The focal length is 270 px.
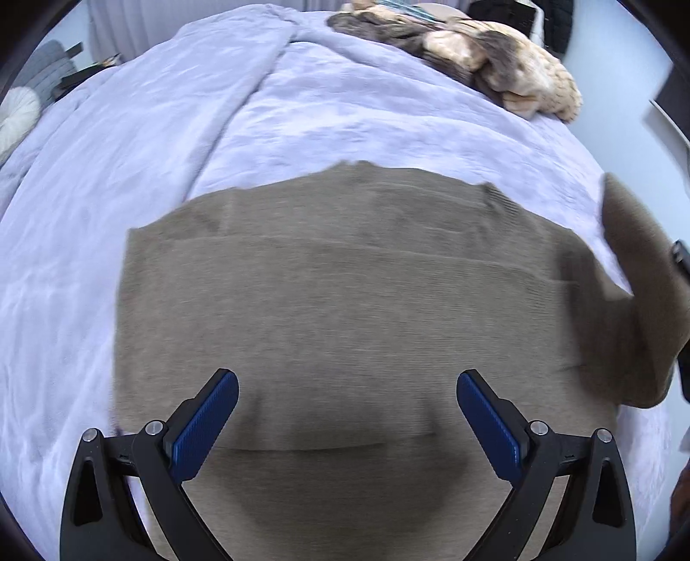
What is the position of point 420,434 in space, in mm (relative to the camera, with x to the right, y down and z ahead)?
(41, 79, 129)

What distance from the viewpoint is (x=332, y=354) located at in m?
0.140

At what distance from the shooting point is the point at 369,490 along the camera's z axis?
117 millimetres

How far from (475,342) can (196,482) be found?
0.190m

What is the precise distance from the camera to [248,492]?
0.108 metres

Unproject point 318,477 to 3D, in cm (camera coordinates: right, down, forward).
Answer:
(-1.6, 9.9, 11.7)

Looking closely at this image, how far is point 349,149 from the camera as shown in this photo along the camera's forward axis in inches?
8.38

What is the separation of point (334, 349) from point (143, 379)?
119 millimetres

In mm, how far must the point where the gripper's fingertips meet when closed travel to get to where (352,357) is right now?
11

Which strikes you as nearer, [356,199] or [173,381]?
[173,381]

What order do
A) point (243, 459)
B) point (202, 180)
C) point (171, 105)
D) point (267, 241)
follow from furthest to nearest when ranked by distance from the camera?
point (171, 105), point (202, 180), point (267, 241), point (243, 459)

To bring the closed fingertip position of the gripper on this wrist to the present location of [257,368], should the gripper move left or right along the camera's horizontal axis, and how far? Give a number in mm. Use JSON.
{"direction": "left", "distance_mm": 47}

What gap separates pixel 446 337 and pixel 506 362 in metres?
0.048

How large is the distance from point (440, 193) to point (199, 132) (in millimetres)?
259

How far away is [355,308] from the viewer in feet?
0.498

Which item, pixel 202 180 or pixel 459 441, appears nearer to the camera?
pixel 459 441

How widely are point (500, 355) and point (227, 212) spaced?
8.47 inches

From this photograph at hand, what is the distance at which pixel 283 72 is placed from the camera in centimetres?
29.9

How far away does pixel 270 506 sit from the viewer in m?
0.107

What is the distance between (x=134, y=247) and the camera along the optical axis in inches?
6.25

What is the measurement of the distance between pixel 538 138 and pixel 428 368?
1.271ft

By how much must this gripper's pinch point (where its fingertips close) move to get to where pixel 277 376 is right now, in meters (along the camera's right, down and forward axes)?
(-0.036, 0.009, 0.001)

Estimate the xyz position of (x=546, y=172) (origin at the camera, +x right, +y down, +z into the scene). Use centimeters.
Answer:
(23.6, -14.1, 22.5)

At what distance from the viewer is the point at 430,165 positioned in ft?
0.696

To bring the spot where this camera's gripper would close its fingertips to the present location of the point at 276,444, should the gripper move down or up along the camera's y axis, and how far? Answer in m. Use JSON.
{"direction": "down", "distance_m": 0.045}

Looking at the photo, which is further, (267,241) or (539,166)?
(539,166)

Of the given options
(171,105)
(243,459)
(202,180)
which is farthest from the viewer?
(171,105)
